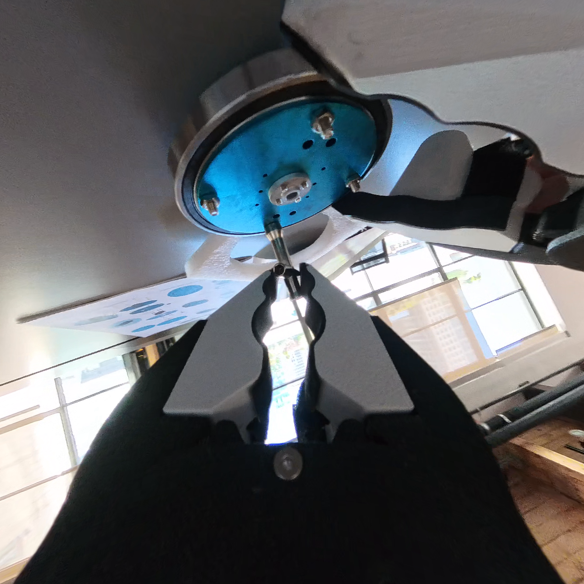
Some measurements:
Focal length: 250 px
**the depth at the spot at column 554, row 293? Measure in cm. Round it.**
~362 cm.

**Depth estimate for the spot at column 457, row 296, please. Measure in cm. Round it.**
~386 cm.

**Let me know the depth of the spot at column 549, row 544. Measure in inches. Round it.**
~75 in.

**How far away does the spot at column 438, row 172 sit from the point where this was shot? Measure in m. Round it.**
~0.13 m.

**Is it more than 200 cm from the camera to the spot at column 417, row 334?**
Yes.

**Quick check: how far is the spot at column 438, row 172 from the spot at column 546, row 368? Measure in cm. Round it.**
~496 cm.

